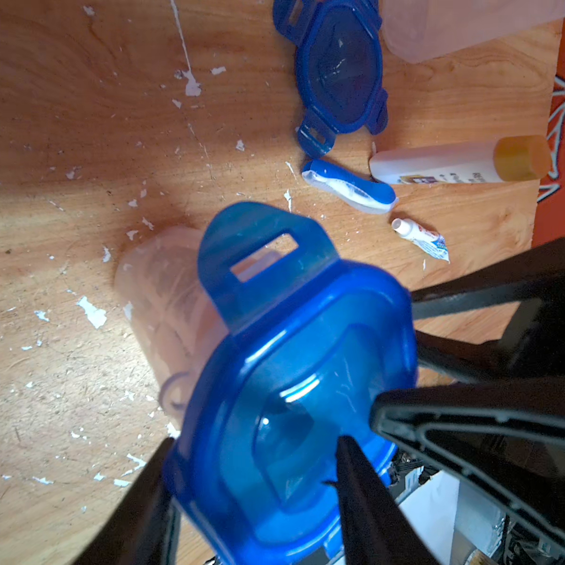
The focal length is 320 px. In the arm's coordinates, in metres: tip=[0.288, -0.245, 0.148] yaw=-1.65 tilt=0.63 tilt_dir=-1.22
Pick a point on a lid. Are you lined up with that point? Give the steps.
Lid: pixel (334, 30)
Where the gripper would land if lowered straight down: (147, 318)
Error right in the picture: about 0.139 m
Error up in the picture: about 0.181 m
Picture right, in the arm's axes = (cos(yaw), sin(yaw)) = (cos(-1.65), sin(-1.65)) = (-0.079, -0.997)
Picture up, in the arm's axes = (-sin(yaw), cos(yaw)) = (0.997, -0.079)
Move = error right * picture right + error up * picture up = 0.139 * (-0.079, -0.997) + 0.181 * (0.997, -0.079) = (0.169, -0.153) m
Goal = tip + move = (0.288, -0.245) + (0.169, -0.153) = (0.457, -0.398) m
Distance to move = sqrt(0.169^2 + (-0.153)^2) = 0.228 m
Lined up (within 0.02 m)? 0.228 >= 0.02, so no
